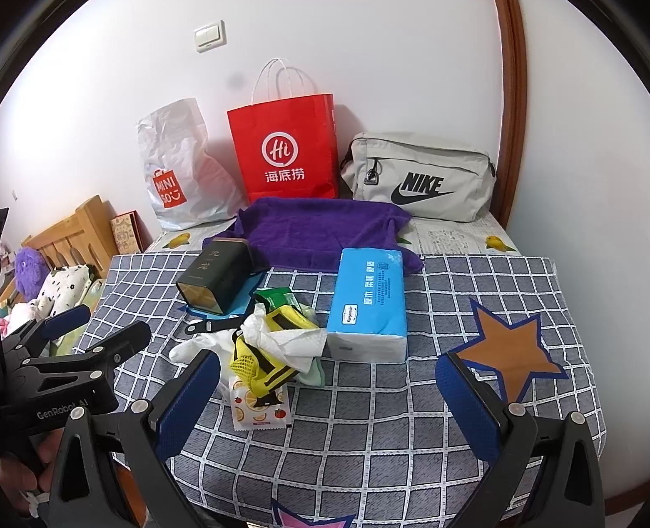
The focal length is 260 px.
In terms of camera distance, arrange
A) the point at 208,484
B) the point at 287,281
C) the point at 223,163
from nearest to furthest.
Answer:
the point at 208,484, the point at 287,281, the point at 223,163

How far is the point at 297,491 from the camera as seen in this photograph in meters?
0.167

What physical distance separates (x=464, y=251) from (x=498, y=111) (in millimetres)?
474

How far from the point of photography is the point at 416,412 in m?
0.214

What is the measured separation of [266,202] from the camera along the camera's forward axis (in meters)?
0.608

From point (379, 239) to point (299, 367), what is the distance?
305 millimetres

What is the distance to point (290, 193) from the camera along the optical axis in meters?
0.604

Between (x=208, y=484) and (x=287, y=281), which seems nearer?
(x=208, y=484)

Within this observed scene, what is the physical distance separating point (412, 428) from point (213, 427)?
21.7cm

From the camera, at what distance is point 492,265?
381 mm

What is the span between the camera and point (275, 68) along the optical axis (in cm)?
51.4

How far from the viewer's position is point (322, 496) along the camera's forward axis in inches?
6.36

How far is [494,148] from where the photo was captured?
57.6 centimetres

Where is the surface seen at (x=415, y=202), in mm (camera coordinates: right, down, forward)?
(197, -136, 526)

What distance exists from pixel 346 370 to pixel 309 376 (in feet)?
0.166

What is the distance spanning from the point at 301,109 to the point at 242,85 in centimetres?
24.0

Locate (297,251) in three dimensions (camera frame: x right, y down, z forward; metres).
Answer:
(-0.044, -0.021, 0.416)

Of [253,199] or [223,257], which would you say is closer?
[223,257]

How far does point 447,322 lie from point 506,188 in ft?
1.832

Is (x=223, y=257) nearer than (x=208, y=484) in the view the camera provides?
No

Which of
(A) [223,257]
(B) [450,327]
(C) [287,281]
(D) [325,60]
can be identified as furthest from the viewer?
(D) [325,60]

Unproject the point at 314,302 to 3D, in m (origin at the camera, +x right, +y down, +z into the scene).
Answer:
(-0.015, 0.057, 0.375)

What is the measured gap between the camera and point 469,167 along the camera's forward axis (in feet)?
1.610
